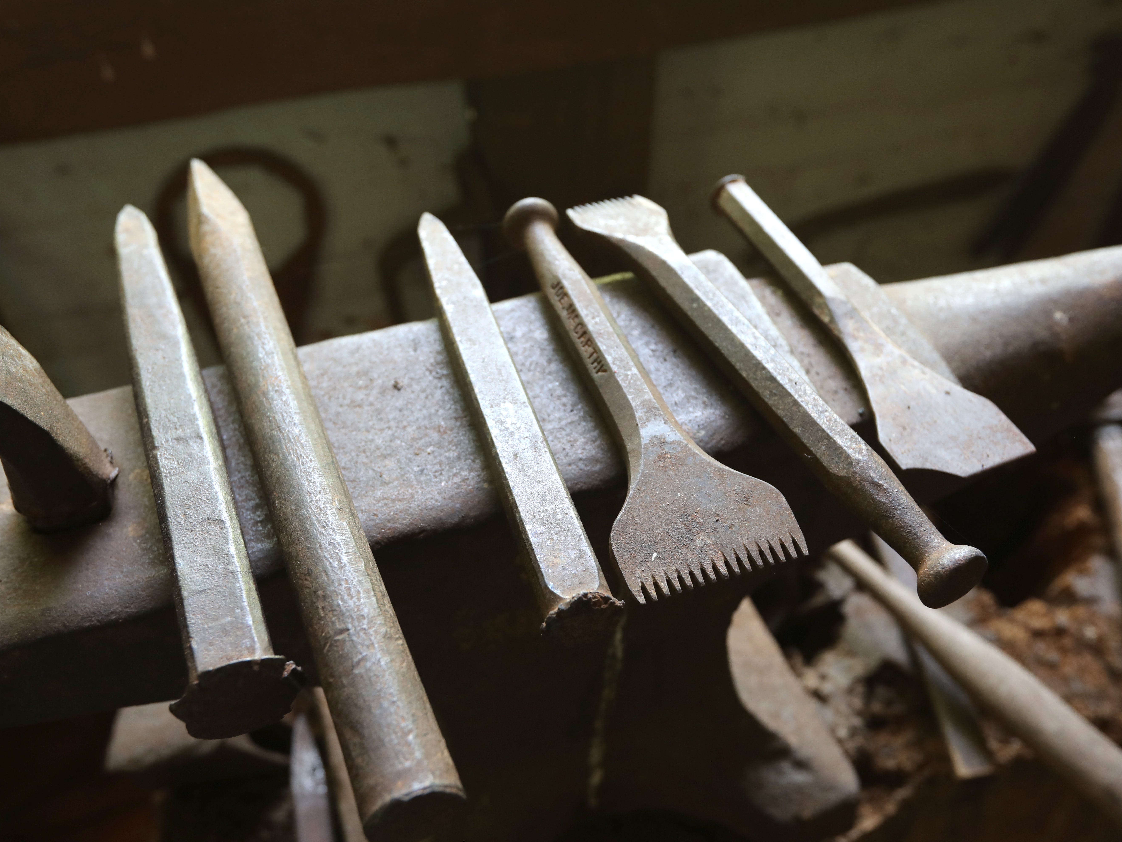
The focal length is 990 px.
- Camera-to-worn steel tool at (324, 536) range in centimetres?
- 31.3 centimetres
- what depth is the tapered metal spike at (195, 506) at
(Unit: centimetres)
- 32.4 centimetres
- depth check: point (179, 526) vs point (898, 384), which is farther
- point (898, 384)
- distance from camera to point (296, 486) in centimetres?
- 32.4 centimetres
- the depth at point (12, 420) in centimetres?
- 31.3 centimetres
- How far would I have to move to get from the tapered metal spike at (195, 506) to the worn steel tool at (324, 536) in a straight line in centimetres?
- 4.7 centimetres
